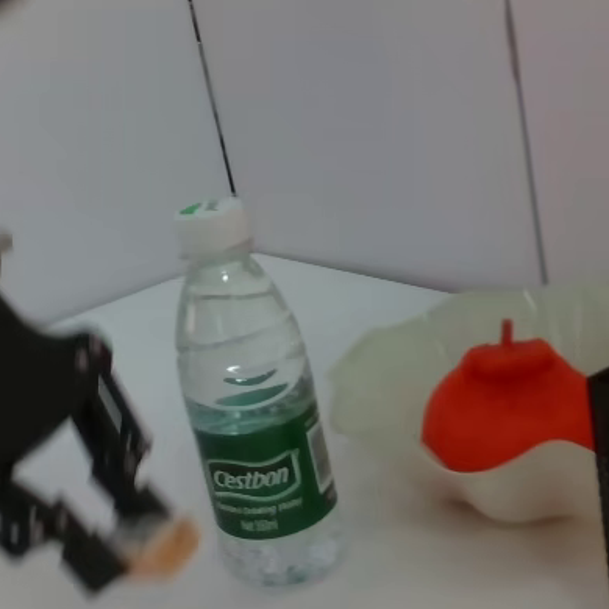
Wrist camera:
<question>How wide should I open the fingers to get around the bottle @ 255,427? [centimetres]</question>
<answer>The bottle @ 255,427 has a width of 5.9 cm.</answer>
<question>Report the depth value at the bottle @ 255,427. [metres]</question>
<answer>The range from the camera to the bottle @ 255,427 is 0.415 m.</answer>
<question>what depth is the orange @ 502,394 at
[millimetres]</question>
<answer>From the lens, the orange @ 502,394 is about 448 mm away.</answer>
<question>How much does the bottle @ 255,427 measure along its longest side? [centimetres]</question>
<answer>The real-world length of the bottle @ 255,427 comes to approximately 17.9 cm.</answer>
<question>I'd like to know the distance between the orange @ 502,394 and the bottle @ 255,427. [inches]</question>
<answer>The Euclidean distance from the orange @ 502,394 to the bottle @ 255,427 measures 4.9 in.</answer>
